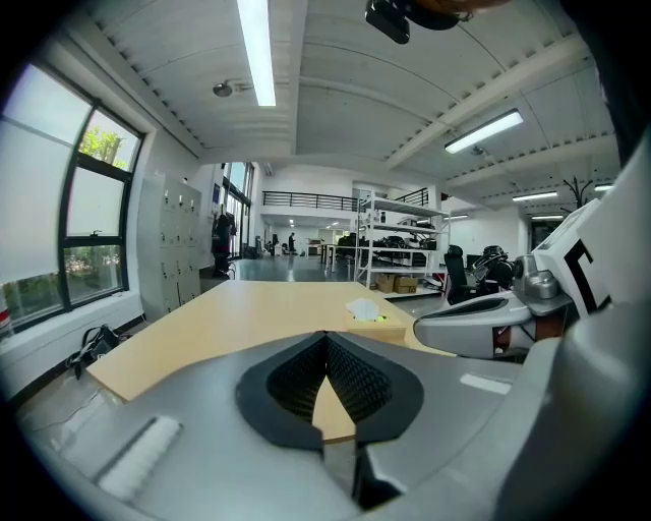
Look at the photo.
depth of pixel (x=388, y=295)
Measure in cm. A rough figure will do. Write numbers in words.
Two hundred fifty-eight centimetres.
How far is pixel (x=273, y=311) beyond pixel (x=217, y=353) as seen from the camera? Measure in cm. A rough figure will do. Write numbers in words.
Twenty-eight centimetres.
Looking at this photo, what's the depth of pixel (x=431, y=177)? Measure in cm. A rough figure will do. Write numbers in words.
Three hundred two centimetres.
